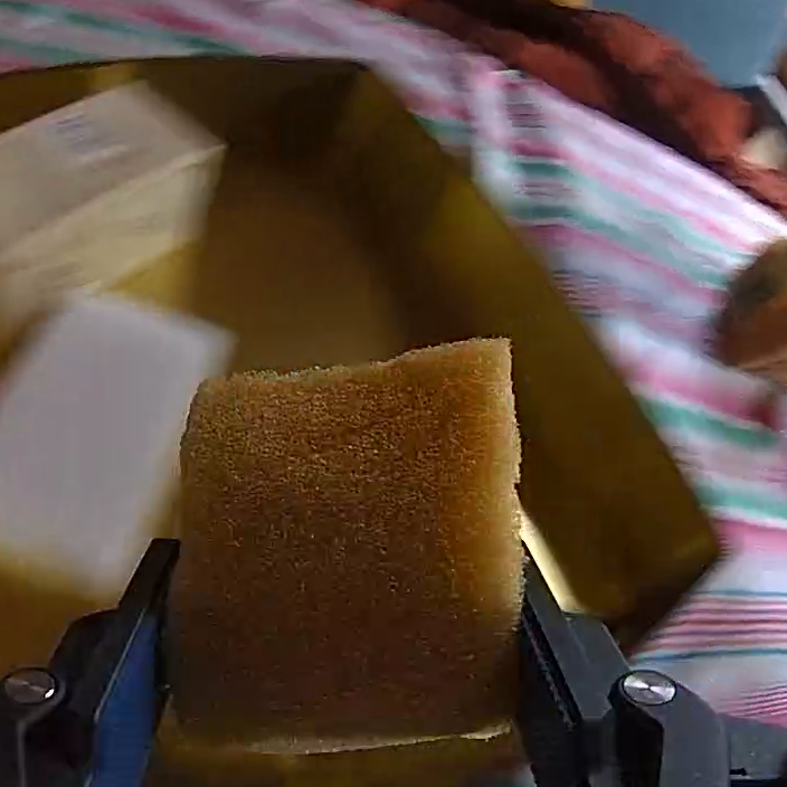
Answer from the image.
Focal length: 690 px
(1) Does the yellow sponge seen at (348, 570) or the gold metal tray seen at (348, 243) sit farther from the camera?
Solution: The gold metal tray
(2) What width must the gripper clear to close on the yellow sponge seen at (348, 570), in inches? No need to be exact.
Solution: ~2 in
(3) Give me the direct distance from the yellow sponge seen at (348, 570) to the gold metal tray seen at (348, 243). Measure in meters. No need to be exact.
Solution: ~0.23 m
